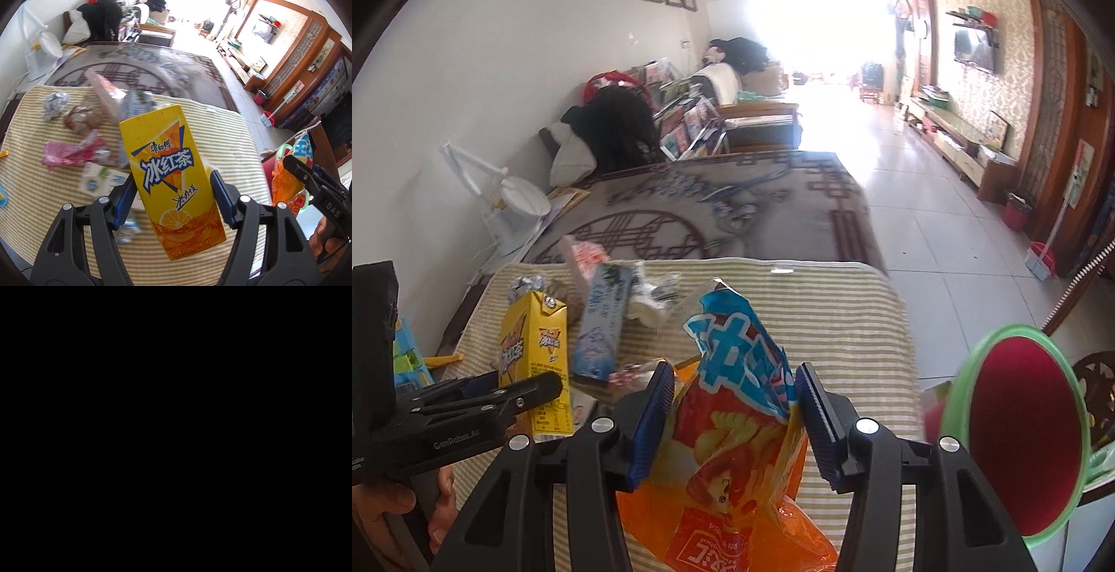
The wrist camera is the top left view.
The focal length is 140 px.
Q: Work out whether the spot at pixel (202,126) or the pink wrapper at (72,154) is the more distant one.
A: The spot at pixel (202,126) is further away.
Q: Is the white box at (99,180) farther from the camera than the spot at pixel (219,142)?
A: nope
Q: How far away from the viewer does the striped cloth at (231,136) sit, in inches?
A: 13.9 inches or so.
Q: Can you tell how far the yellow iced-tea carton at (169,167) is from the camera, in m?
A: Maybe 0.098 meters.
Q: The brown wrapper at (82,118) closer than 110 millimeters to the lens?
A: nope
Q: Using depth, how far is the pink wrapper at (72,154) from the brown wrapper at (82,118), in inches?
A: roughly 2.6 inches
